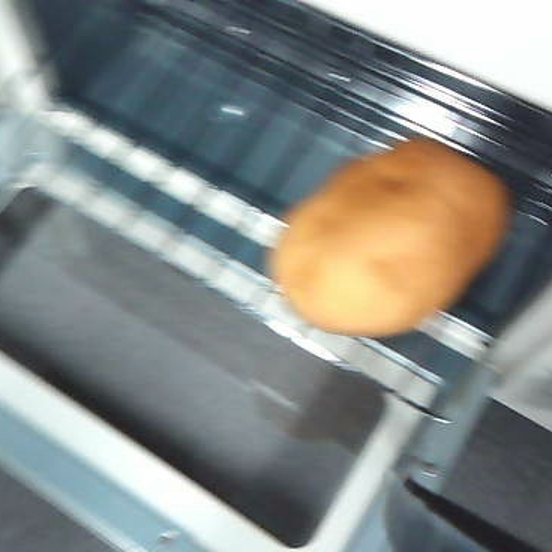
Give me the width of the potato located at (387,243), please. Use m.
0.087 m

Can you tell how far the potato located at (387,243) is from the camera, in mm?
251 mm

